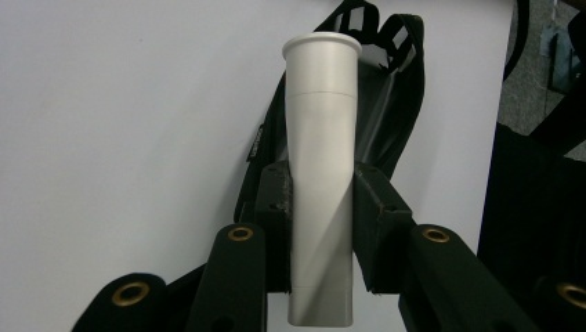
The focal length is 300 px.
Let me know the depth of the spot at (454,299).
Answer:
5.2 cm
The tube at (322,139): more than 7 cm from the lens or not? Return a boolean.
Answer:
true
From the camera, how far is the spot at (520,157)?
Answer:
37.6 cm
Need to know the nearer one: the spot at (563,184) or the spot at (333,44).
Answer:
the spot at (333,44)
